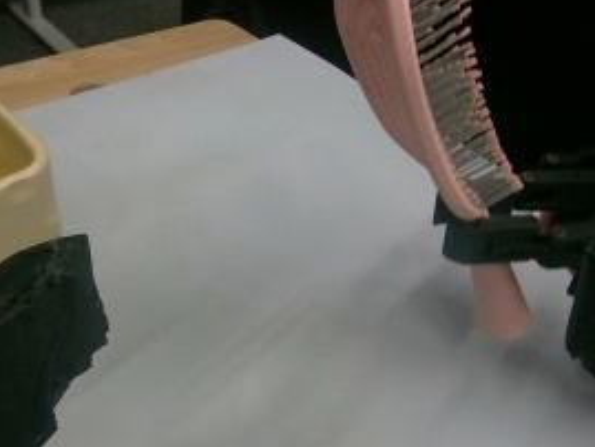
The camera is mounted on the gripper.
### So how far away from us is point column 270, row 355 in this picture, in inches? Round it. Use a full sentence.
In this image, the depth of point column 270, row 355 is roughly 11 inches.

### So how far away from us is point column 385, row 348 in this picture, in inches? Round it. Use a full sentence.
In this image, the depth of point column 385, row 348 is roughly 12 inches.

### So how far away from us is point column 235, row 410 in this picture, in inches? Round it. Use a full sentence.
In this image, the depth of point column 235, row 410 is roughly 10 inches.

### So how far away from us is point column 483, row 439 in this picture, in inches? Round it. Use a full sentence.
In this image, the depth of point column 483, row 439 is roughly 11 inches.

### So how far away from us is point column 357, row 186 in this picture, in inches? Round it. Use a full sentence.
In this image, the depth of point column 357, row 186 is roughly 17 inches.

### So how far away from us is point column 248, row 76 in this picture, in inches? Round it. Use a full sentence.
In this image, the depth of point column 248, row 76 is roughly 20 inches.

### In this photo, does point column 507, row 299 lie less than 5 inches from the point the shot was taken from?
no

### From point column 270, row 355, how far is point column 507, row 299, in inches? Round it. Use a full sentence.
The real-world distance between point column 270, row 355 and point column 507, row 299 is approximately 5 inches.

